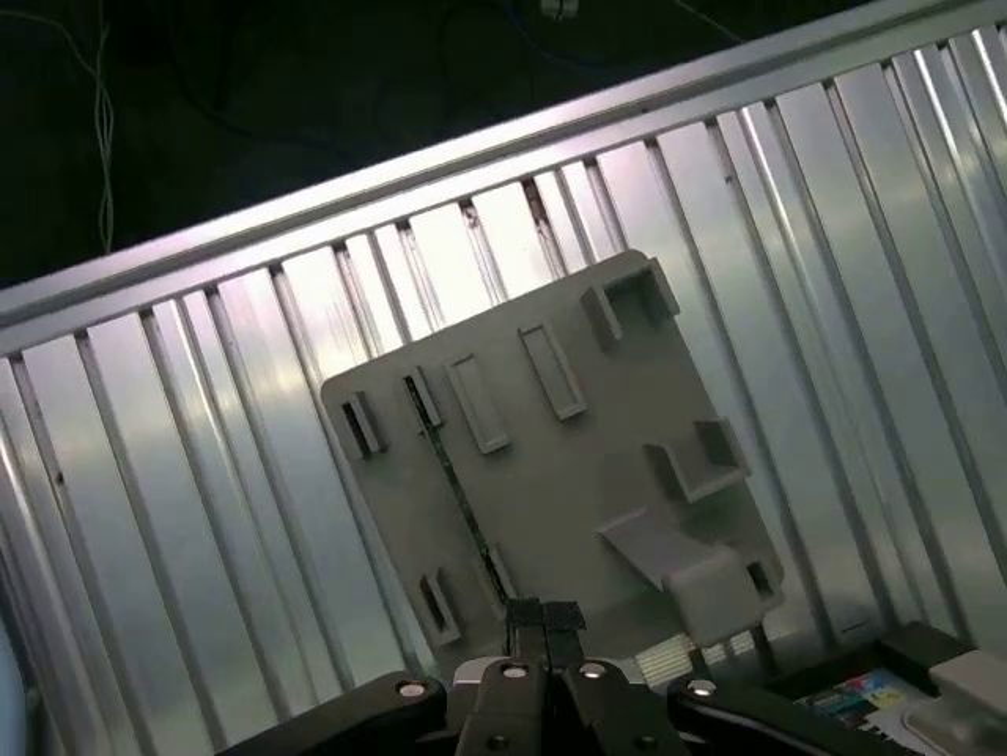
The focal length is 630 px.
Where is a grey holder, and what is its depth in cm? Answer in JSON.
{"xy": [600, 465], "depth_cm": 36.0}
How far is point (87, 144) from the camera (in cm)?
117.2
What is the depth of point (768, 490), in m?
0.371
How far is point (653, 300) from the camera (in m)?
0.345
